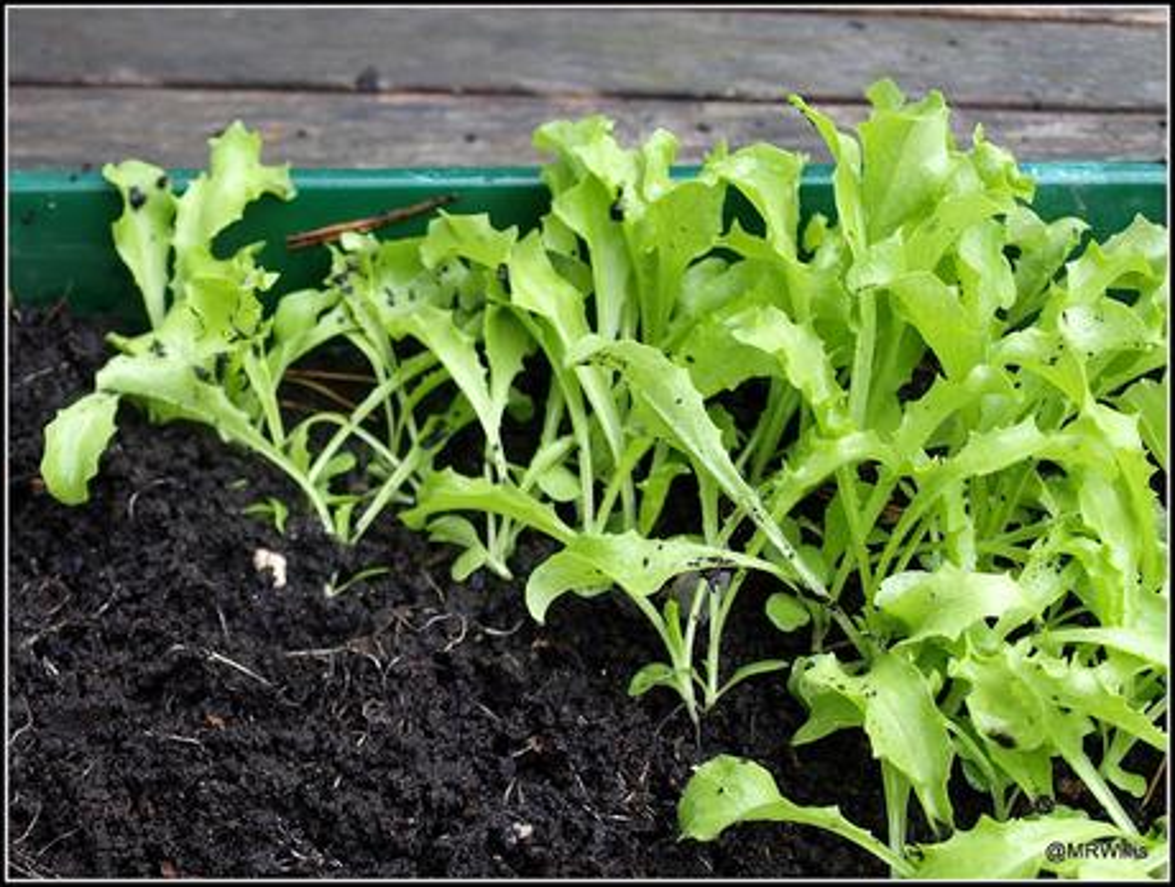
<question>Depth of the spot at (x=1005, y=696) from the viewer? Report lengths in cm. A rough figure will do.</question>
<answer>50cm</answer>
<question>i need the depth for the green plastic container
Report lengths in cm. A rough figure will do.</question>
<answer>61cm</answer>
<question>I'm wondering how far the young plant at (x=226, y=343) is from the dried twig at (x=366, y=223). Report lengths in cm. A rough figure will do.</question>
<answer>5cm</answer>
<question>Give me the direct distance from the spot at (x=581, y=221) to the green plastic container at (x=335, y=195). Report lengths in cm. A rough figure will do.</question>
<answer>7cm</answer>
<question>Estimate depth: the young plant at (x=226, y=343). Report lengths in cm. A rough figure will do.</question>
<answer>58cm</answer>
